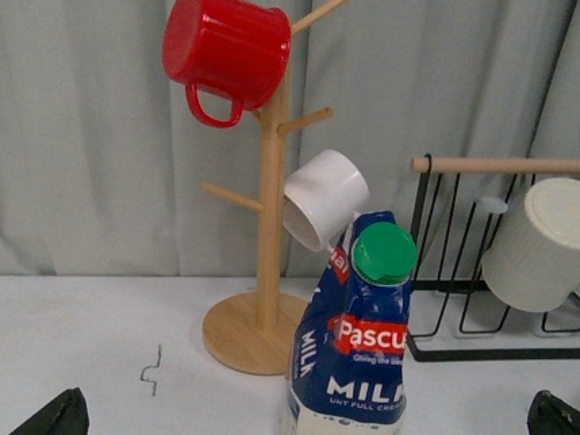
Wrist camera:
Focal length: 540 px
Find the left/right offset of the wooden mug tree @ (x=250, y=327) relative to the tips of the gripper.
left 6 millimetres

left or right for the green cap @ (x=385, y=251)
right

Let me know the depth of the wooden mug tree @ (x=250, y=327).
about 528 millimetres

